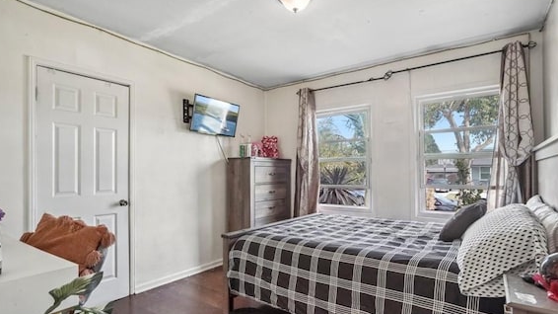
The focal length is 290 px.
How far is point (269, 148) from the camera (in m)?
4.38
